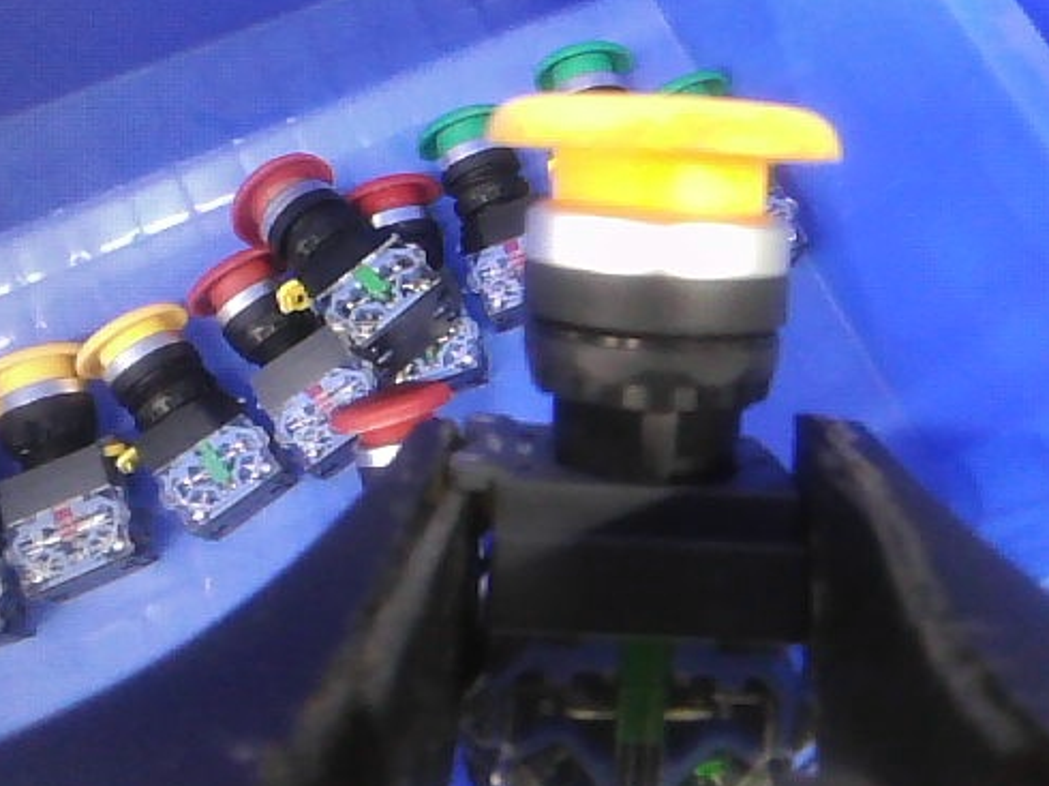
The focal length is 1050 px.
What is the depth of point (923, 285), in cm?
33.3
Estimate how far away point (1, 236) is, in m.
0.39
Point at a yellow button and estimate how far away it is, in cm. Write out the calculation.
Pixel: (675, 157)
Endpoints: (662, 214), (667, 97)
Span in the image = sqrt((667 - 662)**2 + (214 - 97)**2) = 117 px
Physical span ~ 1.1 cm
Depth = focal length * physical span / span in the image = 1050 * 1.1 / 117 = 9.9 cm
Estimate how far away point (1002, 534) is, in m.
0.33
